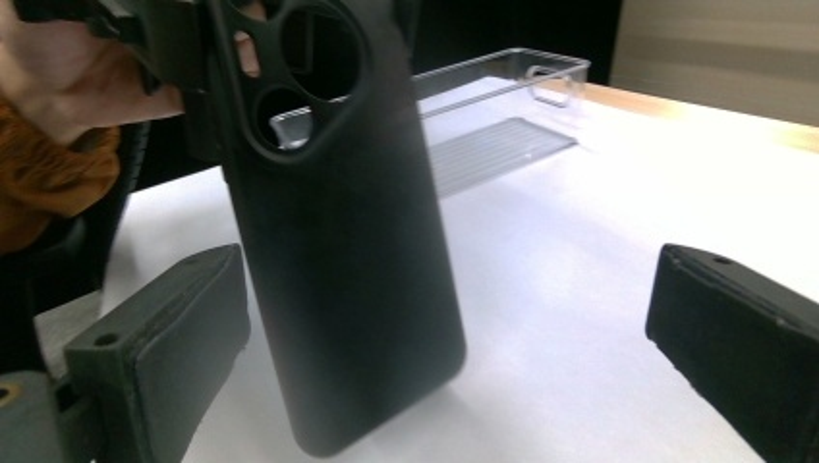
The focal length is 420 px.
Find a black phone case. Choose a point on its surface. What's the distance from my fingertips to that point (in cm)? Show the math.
Where the fingertips would meet: pixel (442, 255), depth ≈ 11.2 cm
Black phone case: pixel (333, 197), depth ≈ 13.1 cm
Ahead = object depth - fingertip depth = 13.1 - 11.2 = 1.9 cm
Right of the fingertips ≈ -3.2 cm
Down from the fingertips ≈ -1.7 cm
Total distance = √(ahead² + right² + down²) = √(1.9² + (-3.2)² + (-1.7)²) = 4.1 cm
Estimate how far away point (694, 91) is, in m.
1.39
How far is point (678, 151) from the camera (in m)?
0.34
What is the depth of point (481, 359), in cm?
21.1
